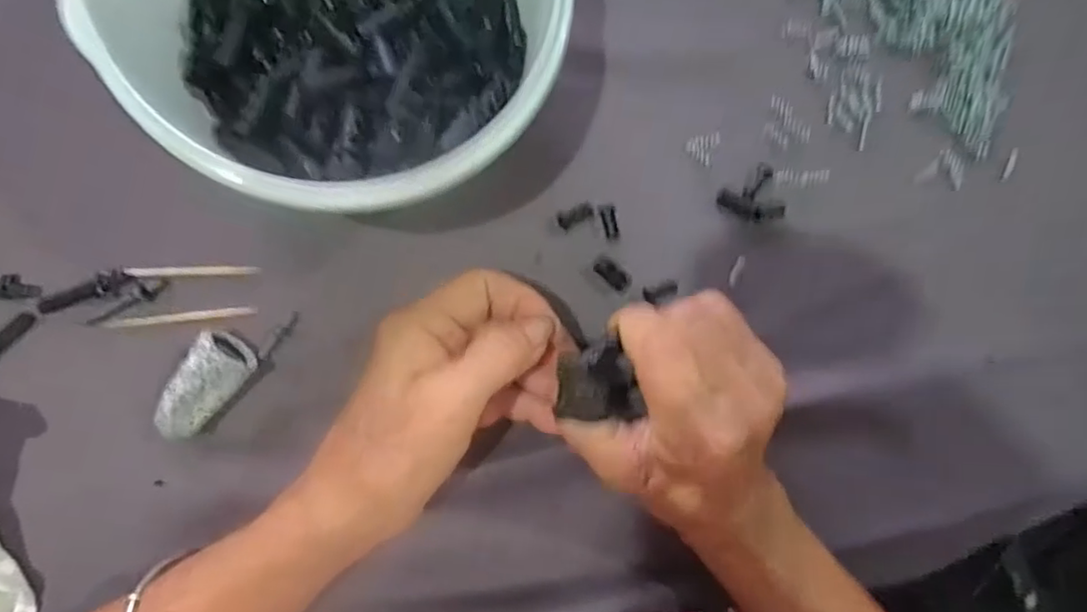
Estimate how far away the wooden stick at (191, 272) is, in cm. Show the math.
Endpoints: (122, 272), (260, 270)
Actual size: about 5.9 cm
Size in pixels = sqrt((260 - 122)^2 + (272 - 270)^2) = 138 px
Focal length: about 630 px
Distance = focal length * actual size / size in pixels = 630 * 5.9 / 138 = 26.9 cm
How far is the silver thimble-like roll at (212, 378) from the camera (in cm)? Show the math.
Endpoints: (240, 337), (161, 435)
Actual size: about 5.4 cm
Size in pixels = sqrt((240 - 161)^2 + (435 - 337)^2) = 126 px
Distance = focal length * actual size / size in pixels = 630 * 5.4 / 126 = 27.0 cm
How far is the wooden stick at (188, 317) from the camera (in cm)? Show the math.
Endpoints: (102, 326), (257, 309)
Actual size: about 6.7 cm
Size in pixels = sqrt((257 - 102)^2 + (326 - 309)^2) = 156 px
Distance = focal length * actual size / size in pixels = 630 * 6.7 / 156 = 27.1 cm
